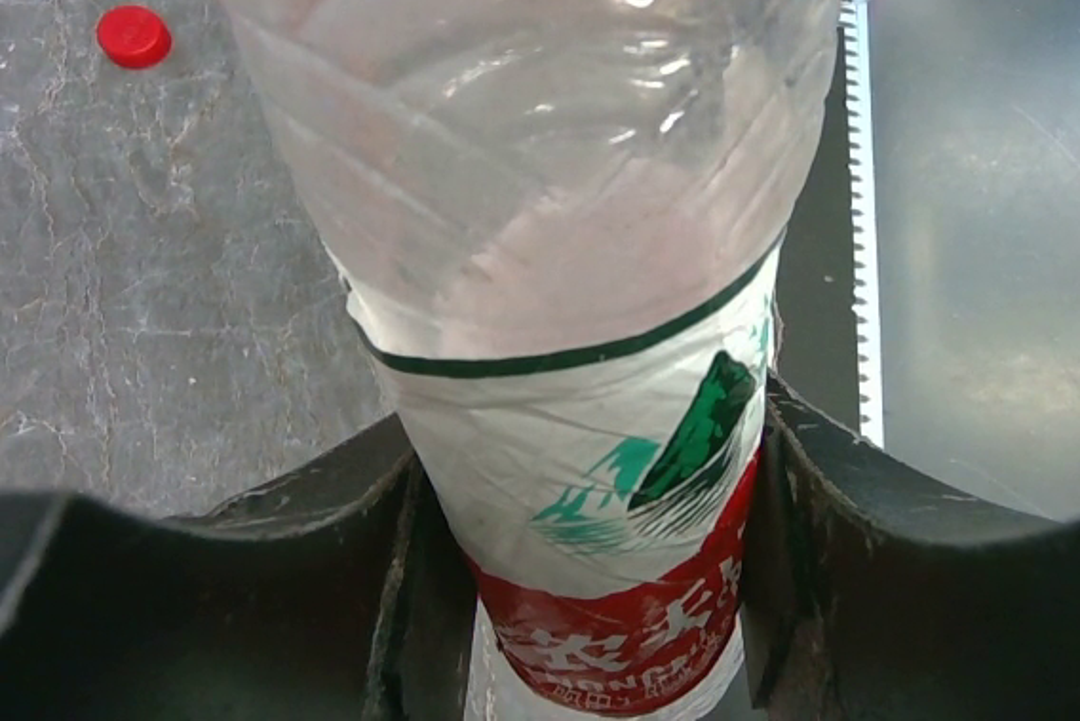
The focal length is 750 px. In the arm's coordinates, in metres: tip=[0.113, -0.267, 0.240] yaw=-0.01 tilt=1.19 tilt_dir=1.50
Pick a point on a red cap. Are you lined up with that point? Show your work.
Red cap: at (137, 40)
Where the gripper would land if it went straight down: (609, 364)
Error right in the image ≈ -0.216 m
Error up in the image ≈ 0.203 m
Image right, in the arm's axes = (cos(yaw), sin(yaw)) = (cos(-0.01), sin(-0.01)) = (1.000, -0.010)
Image up, in the arm's axes = (-sin(yaw), cos(yaw)) = (0.010, 1.000)
Move = error right × image right + error up × image up = -0.216 × (1.000, -0.010) + 0.203 × (0.010, 1.000) = (-0.214, 0.205) m
Target = tip + move = (0.113, -0.267) + (-0.214, 0.205) = (-0.101, -0.062) m
Distance to move = √((-0.214)² + 0.205²) = 0.296 m
Lined up (within 0.02 m)? 0.296 ≥ 0.02, so no
